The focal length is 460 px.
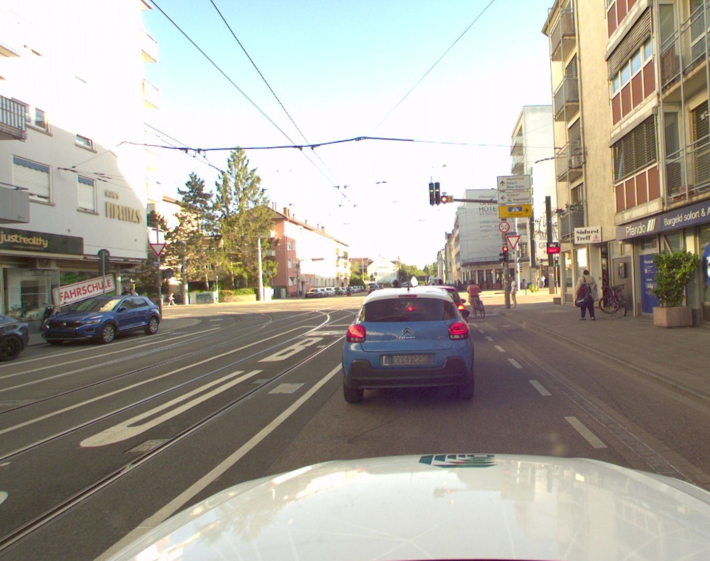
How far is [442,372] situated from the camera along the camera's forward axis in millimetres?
5570

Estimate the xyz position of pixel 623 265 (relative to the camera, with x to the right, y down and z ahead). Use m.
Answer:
(9.14, -0.49, 14.16)

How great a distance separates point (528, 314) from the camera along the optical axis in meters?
17.3

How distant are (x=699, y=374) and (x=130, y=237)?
2574cm

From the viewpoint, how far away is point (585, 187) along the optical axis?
56.8 ft

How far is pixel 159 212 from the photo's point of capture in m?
71.1

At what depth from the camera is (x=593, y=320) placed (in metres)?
12.9

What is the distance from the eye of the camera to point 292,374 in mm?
8412

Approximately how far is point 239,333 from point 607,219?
13.5m

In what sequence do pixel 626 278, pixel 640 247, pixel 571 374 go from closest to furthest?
pixel 571 374 → pixel 640 247 → pixel 626 278

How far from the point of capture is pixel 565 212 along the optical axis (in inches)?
775

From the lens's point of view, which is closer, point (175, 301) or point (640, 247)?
point (640, 247)

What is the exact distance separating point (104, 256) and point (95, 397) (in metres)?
14.9

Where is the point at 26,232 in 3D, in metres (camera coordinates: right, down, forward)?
(-11.70, -1.74, 20.01)

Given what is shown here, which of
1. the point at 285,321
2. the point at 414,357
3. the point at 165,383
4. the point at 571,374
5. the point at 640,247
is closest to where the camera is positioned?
the point at 414,357

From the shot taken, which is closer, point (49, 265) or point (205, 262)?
point (49, 265)

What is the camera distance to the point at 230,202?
217ft

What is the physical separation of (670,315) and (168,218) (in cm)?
7197

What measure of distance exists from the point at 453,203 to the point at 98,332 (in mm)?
15404

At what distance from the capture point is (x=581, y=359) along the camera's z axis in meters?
7.88

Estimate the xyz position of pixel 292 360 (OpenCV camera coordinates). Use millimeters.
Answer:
(-1168, 1632, 10027)

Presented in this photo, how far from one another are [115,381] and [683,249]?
12.1m

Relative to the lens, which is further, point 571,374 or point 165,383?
point 165,383
